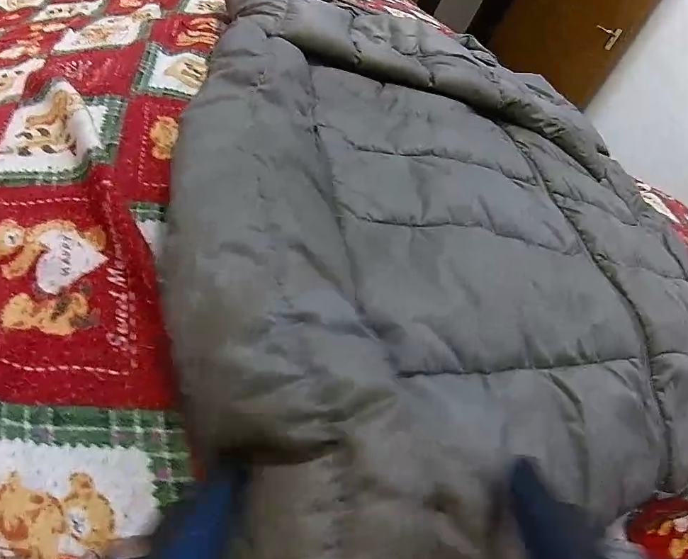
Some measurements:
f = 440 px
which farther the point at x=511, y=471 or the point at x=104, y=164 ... point at x=104, y=164
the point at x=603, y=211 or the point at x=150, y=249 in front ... point at x=150, y=249
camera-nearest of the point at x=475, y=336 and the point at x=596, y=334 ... point at x=475, y=336
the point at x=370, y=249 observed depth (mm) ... 158
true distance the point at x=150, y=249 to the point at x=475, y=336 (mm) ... 115
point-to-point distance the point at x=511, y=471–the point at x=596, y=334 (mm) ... 112
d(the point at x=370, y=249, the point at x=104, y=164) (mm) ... 111
